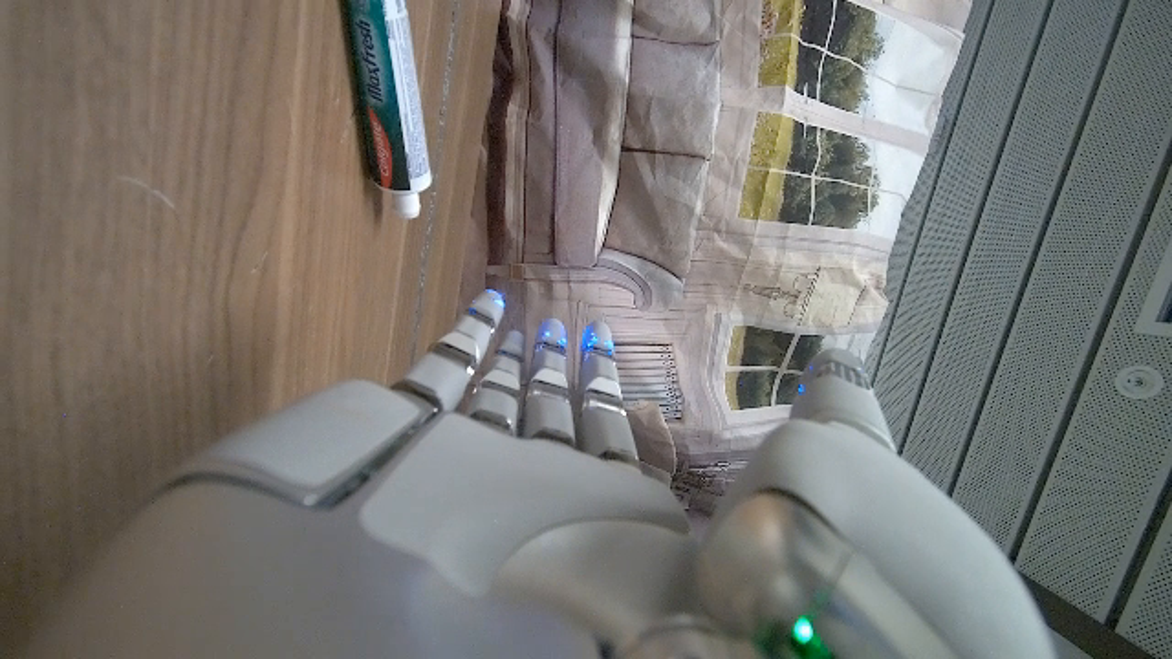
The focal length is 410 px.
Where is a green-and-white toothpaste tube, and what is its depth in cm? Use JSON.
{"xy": [396, 165], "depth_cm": 26.3}
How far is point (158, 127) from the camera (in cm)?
12.5
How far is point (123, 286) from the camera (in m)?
0.123
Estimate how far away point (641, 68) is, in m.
0.652
